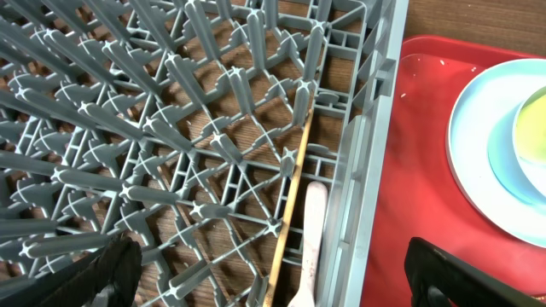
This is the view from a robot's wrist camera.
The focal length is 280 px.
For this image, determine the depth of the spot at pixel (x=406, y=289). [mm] 257
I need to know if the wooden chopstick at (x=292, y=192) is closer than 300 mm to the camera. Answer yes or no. Yes
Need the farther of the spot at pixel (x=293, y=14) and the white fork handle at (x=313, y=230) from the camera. spot at pixel (x=293, y=14)
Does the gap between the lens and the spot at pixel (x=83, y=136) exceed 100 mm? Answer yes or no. Yes
